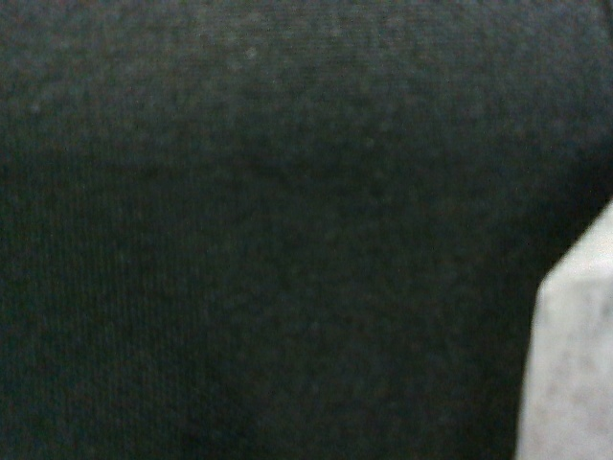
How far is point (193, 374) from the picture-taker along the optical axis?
5.1 cm

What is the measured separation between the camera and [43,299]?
52mm

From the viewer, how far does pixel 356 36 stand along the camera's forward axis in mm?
51

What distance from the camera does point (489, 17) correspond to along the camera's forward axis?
0.05 meters

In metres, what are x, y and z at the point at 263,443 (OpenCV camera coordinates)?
(-0.004, 0.019, 0.051)

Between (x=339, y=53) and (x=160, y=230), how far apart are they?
0.02m

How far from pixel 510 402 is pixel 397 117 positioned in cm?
2.7

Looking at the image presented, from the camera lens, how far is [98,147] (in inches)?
2.03

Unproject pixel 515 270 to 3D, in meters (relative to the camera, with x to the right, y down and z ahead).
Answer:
(0.018, 0.003, 0.051)

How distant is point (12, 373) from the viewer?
0.05m

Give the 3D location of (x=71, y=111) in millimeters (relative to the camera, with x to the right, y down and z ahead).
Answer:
(-21, -10, 52)

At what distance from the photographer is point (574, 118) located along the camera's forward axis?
0.167 ft

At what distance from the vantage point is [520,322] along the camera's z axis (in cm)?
5.1

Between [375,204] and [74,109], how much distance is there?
28 millimetres

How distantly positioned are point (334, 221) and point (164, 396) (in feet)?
0.07

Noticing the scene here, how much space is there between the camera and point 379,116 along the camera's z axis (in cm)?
5.1
